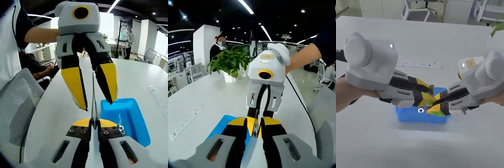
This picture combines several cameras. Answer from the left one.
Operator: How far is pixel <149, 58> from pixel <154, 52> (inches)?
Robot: 11.3 in
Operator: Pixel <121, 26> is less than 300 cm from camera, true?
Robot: Yes
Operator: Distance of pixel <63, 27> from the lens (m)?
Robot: 0.095 m
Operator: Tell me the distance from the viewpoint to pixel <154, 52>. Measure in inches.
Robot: 52.6 in
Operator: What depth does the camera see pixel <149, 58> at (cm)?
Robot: 153.5 cm
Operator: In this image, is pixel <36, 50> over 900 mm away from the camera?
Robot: Yes
